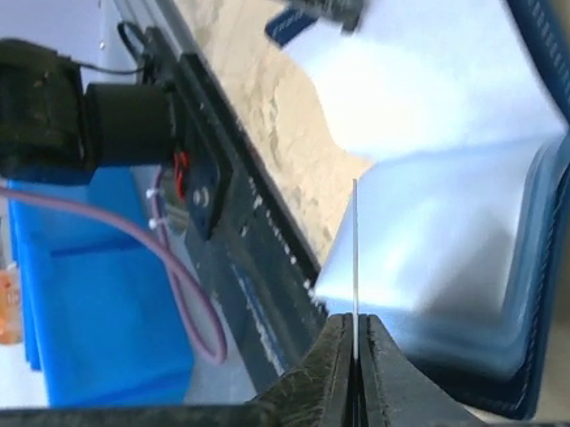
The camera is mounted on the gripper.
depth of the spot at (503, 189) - 16 cm
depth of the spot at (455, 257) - 16 cm
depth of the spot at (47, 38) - 68 cm
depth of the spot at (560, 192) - 15 cm
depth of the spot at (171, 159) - 45 cm
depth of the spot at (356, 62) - 20 cm
